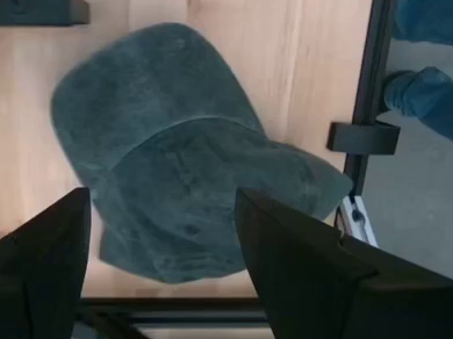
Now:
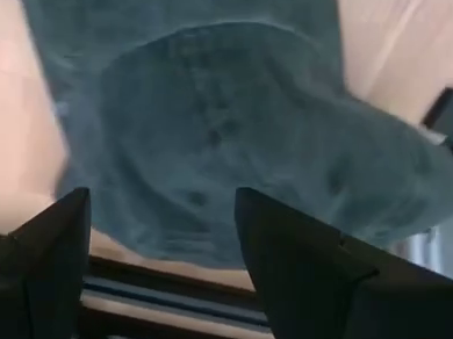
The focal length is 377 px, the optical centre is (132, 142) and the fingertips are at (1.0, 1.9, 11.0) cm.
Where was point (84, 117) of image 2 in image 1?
[109, 196]
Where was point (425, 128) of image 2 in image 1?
[328, 150]
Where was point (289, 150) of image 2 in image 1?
[228, 186]
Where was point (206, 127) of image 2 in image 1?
[182, 184]
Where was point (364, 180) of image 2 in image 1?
[277, 192]
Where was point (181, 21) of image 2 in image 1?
[154, 128]
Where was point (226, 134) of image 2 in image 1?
[193, 185]
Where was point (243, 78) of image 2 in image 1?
[194, 153]
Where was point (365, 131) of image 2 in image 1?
[268, 165]
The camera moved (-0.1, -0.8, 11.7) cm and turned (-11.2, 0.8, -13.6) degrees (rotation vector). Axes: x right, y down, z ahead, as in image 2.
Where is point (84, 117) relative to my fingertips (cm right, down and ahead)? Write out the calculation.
Same point in image 1: (109, 196)
Lens distortion: small
Corrected for the turn = (109, 196) rotated by (11.2, -0.8, 13.6) degrees = (101, 115)
Parallax in x = 101 - 84 = 17 px
Pixels from centre = 101 - 132 = -31 px
Depth = (focal length * move right - pixels from centre * move ahead) / parallax = (377 * (-0.1) - (-31) * 11.7) / 17 = (-37.7 - (-362.7)) / 17 = 325 / 17 = 19.1 cm
Right of the camera = (x - centre x) * depth / focal length = (84 - 132) * 19.1 / 377 = -2.4 cm
Down from the camera = (y - centre y) * depth / focal length = (117 - 142) * 19.1 / 377 = -1.3 cm
Offset = (right, down, depth) - fingertips = (-2.4, -1.3, 19.1) - (1.0, 1.9, 11.0) = (-3.4, -3.2, 8.1) cm
Between the fingers? no
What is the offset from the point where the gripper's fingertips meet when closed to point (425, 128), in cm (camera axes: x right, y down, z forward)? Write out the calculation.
Same point in image 1: (328, 150)
Lens distortion: small
Corrected for the turn = (328, 150) rotated by (11.2, -0.8, 13.6) degrees = (323, 122)
Parallax in x = 323 - 425 = -102 px
Pixels from centre = 323 - 132 = 191 px
Depth = (focal length * move right - pixels from centre * move ahead) / parallax = (377 * (-0.1) - 191 * 11.7) / (-102) = (-37.7 - 2234.7) / (-102) = -2272.4 / (-102) = 22.3 cm
Right of the camera ≈ 17.6 cm
Down from the camera ≈ -0.8 cm
Offset = (right, down, depth) - fingertips = (17.6, -0.8, 22.3) - (1.0, 1.9, 11.0) = (16.6, -2.7, 11.3) cm
Between the fingers? no
